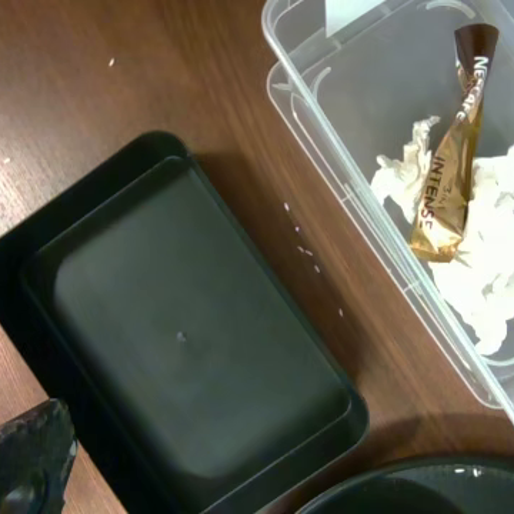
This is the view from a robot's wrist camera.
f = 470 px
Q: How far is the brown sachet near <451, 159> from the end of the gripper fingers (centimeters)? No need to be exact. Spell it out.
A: twenty-eight centimetres
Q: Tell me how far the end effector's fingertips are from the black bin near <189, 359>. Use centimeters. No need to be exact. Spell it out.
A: twenty-nine centimetres
